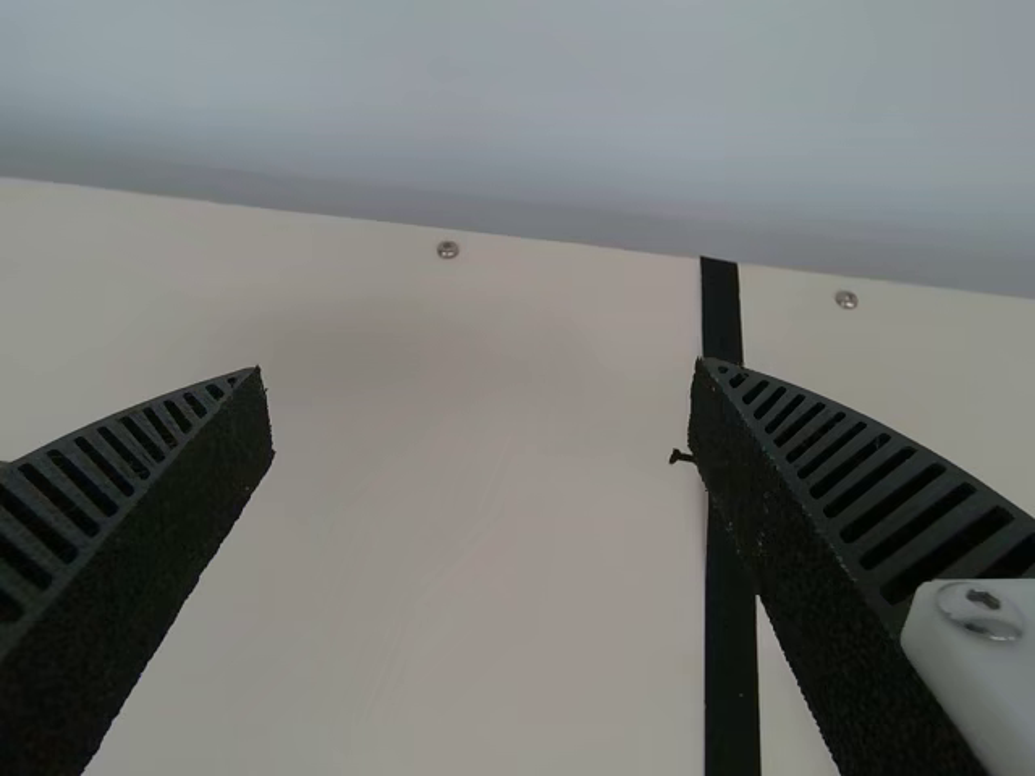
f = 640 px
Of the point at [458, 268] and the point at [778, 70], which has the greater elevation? The point at [778, 70].
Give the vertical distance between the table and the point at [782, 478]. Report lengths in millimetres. 241 mm.
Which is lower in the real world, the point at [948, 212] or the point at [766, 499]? The point at [948, 212].
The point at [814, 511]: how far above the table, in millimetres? 245 mm.
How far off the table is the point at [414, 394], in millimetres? 0 mm.
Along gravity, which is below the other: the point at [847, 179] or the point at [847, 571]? The point at [847, 179].
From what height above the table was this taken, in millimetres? 322 mm.
